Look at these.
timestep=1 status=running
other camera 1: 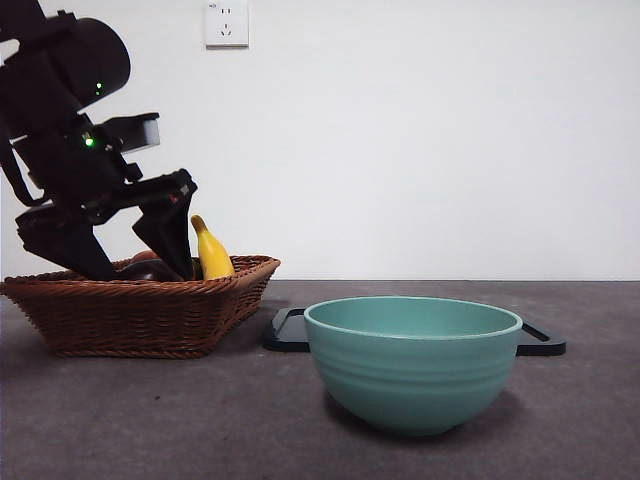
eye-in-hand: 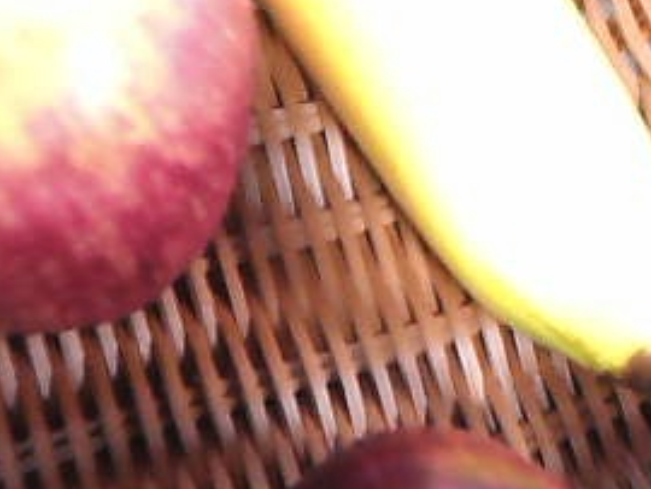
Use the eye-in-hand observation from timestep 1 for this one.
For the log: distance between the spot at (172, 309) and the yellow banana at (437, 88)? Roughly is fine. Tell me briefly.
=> Straight line: 57 millimetres.
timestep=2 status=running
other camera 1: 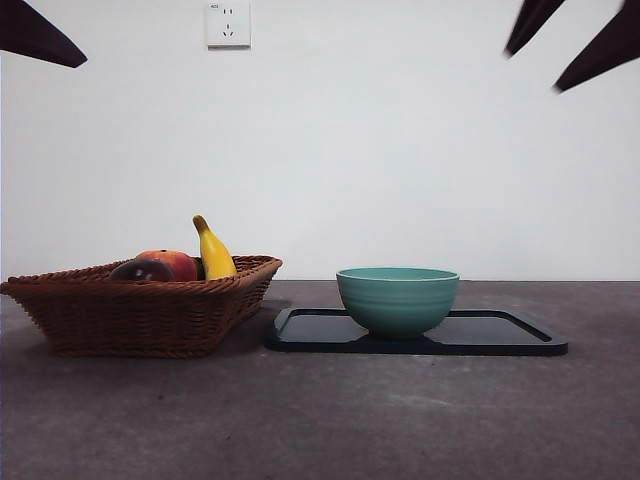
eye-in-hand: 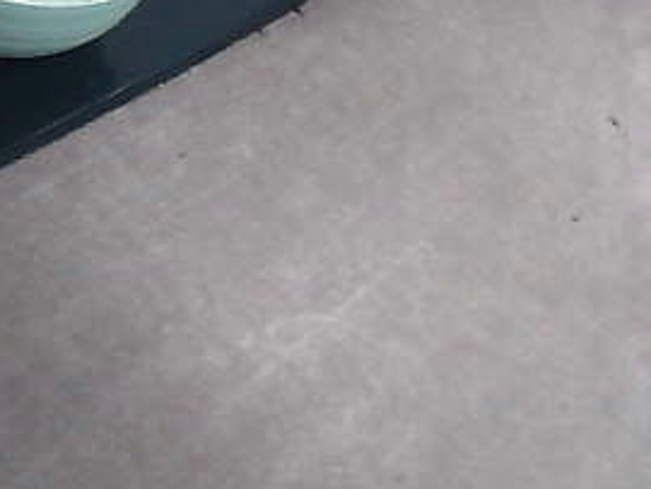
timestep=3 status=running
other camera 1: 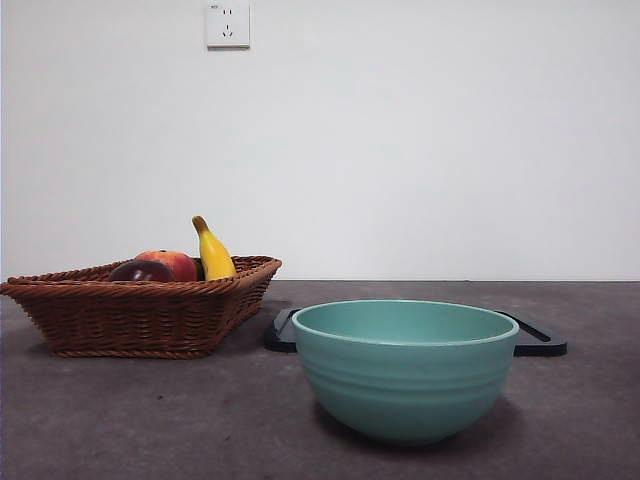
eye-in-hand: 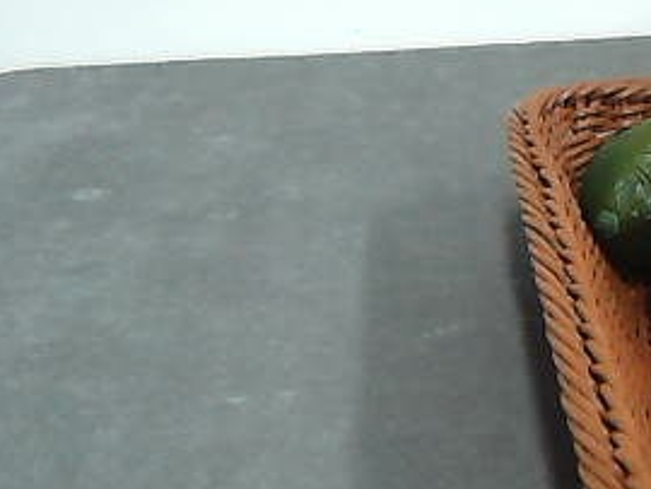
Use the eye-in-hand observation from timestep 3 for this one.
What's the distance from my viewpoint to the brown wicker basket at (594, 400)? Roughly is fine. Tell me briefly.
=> Looks like 249 millimetres.
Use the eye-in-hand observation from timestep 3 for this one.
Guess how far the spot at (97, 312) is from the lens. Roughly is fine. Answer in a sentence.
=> I'd say 438 millimetres.
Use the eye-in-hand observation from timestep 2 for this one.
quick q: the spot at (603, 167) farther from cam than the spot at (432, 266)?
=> Yes
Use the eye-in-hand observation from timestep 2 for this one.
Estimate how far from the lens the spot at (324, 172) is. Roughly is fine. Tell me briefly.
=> Approximately 445 millimetres.
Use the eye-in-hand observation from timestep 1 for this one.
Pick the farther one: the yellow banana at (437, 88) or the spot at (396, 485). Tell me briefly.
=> The yellow banana at (437, 88), by depth.
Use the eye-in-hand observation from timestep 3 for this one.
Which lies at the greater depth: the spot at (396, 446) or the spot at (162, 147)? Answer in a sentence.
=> The spot at (162, 147) is deeper.
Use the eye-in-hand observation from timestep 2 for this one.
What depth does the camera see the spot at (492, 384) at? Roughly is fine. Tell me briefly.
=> Approximately 421 millimetres.
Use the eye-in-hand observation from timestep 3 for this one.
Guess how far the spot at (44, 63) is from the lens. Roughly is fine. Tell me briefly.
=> About 738 millimetres.
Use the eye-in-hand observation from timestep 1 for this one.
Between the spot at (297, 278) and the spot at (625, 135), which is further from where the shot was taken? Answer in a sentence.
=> It's the spot at (297, 278).
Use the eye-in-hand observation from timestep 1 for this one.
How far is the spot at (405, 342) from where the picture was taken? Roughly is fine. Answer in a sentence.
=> Its depth is about 179 millimetres.
